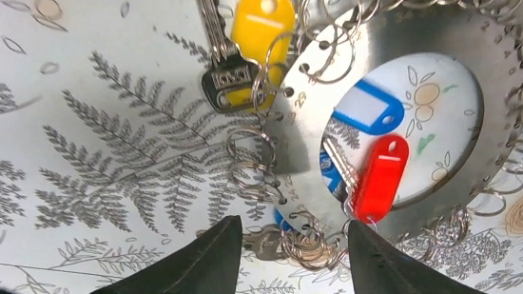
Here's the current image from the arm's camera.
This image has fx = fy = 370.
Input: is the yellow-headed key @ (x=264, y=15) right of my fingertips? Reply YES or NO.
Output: NO
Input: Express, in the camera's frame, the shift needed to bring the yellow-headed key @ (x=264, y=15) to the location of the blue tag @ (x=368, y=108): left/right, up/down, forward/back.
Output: Right: 1.8 in; down: 1.2 in; forward: 1.2 in
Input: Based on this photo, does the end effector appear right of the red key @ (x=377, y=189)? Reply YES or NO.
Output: NO
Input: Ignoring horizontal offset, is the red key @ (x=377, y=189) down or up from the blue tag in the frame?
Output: Down
